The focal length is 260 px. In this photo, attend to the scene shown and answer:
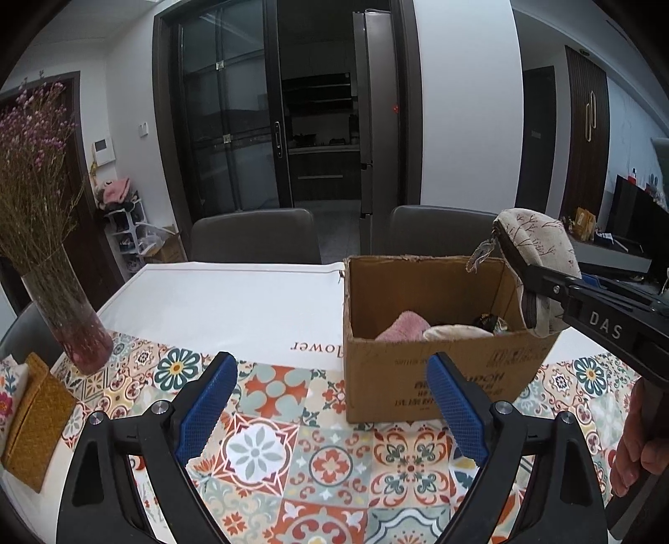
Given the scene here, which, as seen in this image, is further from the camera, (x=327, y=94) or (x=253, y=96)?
(x=327, y=94)

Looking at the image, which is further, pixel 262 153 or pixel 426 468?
pixel 262 153

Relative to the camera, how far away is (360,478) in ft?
0.732

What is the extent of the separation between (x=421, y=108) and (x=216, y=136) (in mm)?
1178

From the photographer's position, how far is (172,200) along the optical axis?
1.424 m

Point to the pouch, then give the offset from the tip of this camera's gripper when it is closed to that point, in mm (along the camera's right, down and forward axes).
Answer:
(540, 260), offset (148, -52, 7)

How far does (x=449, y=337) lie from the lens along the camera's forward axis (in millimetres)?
254

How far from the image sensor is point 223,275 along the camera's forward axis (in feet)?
1.948

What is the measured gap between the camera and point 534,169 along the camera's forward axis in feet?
6.922

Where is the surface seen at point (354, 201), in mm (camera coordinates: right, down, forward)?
(292, -1052, 3129)

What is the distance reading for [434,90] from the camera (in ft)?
2.965

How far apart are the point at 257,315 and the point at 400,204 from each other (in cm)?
121.4

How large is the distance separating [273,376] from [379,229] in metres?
1.410

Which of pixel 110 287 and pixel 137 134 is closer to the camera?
pixel 137 134

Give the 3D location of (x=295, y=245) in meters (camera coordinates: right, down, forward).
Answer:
(-0.089, -0.097, 0.632)

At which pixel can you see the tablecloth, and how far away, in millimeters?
[259, 452], 253 millimeters

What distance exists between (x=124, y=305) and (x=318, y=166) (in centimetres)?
298.1

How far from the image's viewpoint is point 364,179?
1.482 meters

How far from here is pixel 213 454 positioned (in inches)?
9.58
